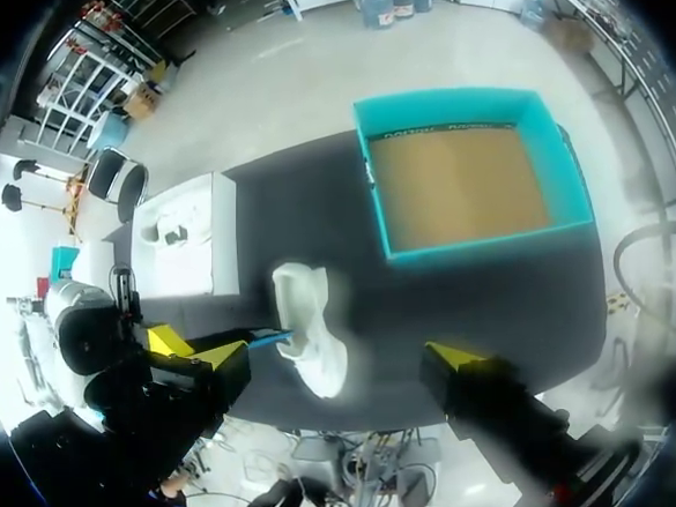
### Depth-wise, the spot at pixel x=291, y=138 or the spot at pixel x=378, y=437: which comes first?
The spot at pixel x=378, y=437.

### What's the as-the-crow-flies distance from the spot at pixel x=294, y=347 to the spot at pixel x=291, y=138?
1.4 m.

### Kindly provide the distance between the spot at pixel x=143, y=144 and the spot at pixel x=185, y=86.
0.8 m.

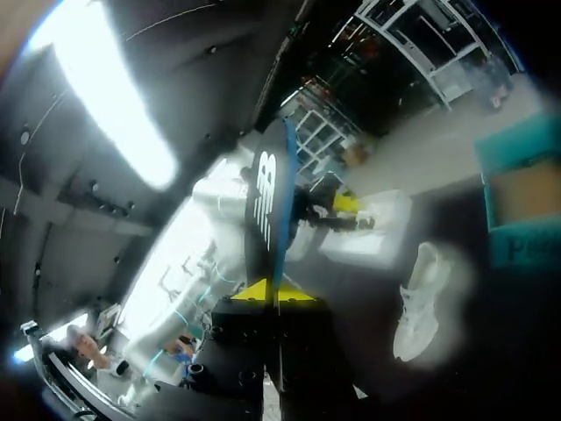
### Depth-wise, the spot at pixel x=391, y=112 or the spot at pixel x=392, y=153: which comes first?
The spot at pixel x=392, y=153.

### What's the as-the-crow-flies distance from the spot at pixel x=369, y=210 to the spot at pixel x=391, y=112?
4.0 m.

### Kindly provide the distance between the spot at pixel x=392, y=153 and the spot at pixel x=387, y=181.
0.6 m.

